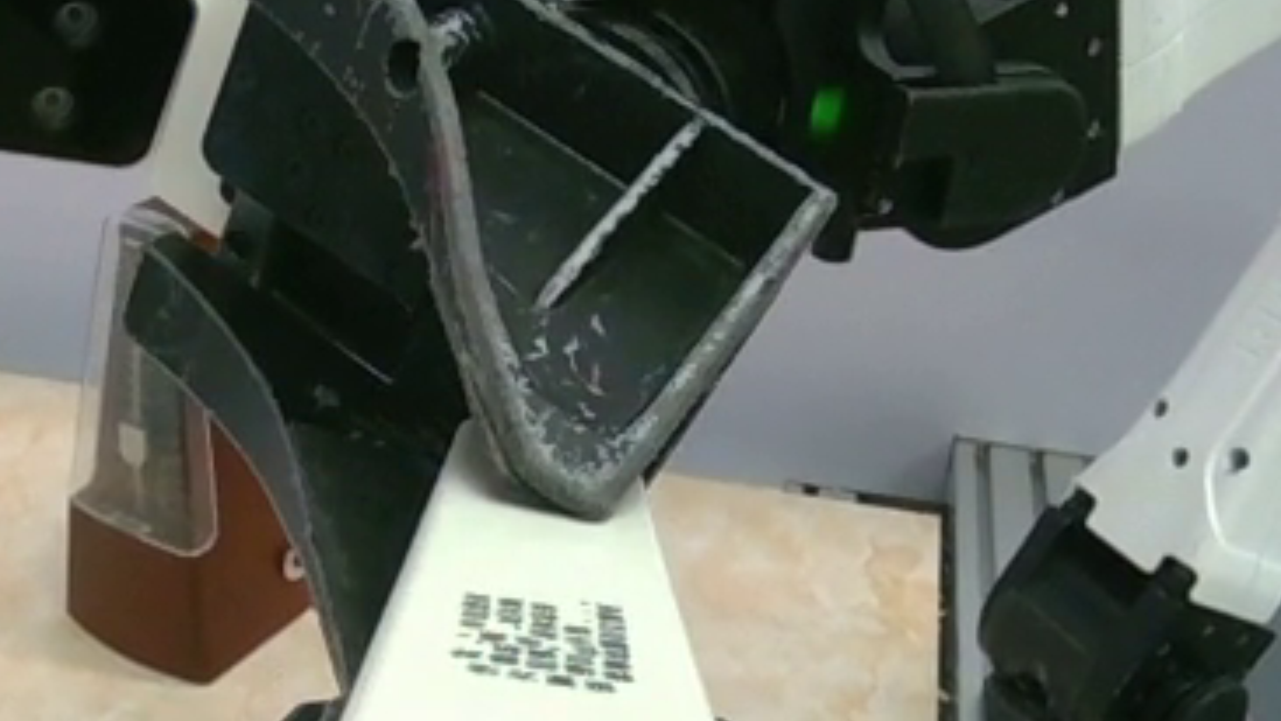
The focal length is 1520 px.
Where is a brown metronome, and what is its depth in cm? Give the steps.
Position in the image: (190, 586)
Endpoints: (95, 312), (212, 675)
Size in pixels = sqrt((212 - 95)^2 + (675 - 312)^2) = 381 px
Physical size: about 16.6 cm
Distance from the camera = focal length * physical size / size in pixels = 1520 * 16.6 / 381 = 66.2 cm
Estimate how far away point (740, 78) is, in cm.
30.8
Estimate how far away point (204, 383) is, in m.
0.274
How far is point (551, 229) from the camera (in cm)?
21.7
